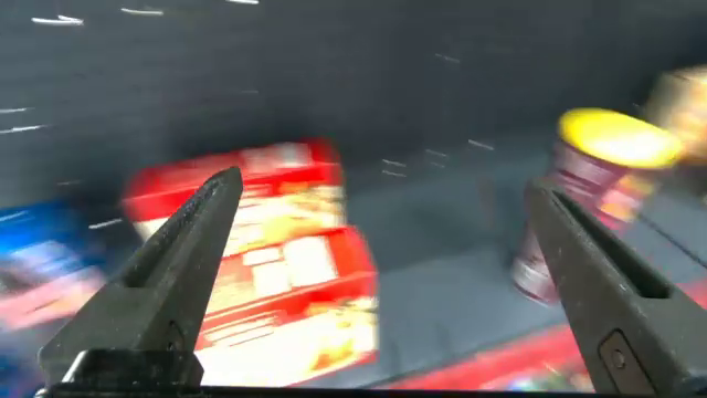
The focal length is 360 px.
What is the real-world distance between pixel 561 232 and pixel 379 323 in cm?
33.9

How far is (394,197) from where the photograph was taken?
566 mm

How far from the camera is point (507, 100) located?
1.811 ft

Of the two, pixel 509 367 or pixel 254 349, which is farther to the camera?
pixel 509 367

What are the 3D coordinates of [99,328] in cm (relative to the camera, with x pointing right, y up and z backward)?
(-4.7, -2.3, -6.6)

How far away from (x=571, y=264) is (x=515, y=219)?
0.461 metres

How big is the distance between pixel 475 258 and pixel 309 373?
0.847ft

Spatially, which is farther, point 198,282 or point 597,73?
point 597,73

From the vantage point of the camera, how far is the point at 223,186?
110 mm

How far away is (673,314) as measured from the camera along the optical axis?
0.070m

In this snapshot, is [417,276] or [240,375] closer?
[240,375]

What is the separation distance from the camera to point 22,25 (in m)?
0.346

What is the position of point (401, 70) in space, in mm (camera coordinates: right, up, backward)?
(64, 179, -477)

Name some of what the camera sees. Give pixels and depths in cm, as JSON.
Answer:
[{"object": "standing can", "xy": [598, 189], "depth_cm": 31.1}, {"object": "red boxes", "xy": [260, 254], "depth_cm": 28.5}]

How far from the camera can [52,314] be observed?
423 mm

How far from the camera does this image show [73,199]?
46.9 centimetres

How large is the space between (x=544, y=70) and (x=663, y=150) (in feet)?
0.976

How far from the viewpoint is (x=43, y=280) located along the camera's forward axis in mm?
394
